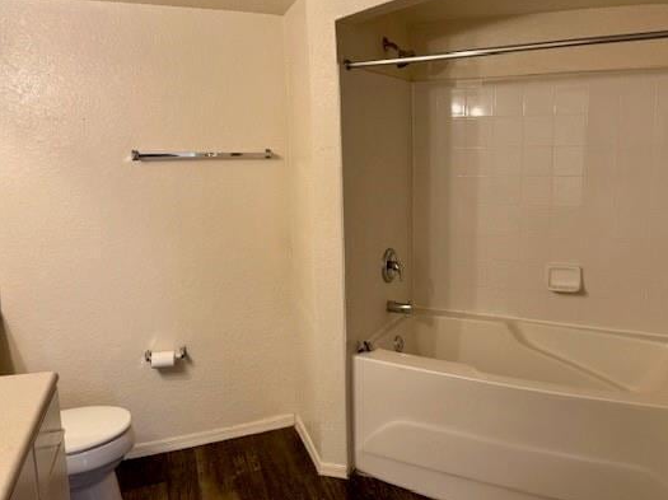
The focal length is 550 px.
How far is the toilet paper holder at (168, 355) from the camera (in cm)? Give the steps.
Endpoints: (144, 359), (188, 354)
Real size ~ 21.0 cm
Apparent size = sqrt((188 - 144)**2 + (359 - 354)**2) = 44 px
Depth = focal length * real size / apparent size = 550 * 21.0 / 44 = 262.5 cm
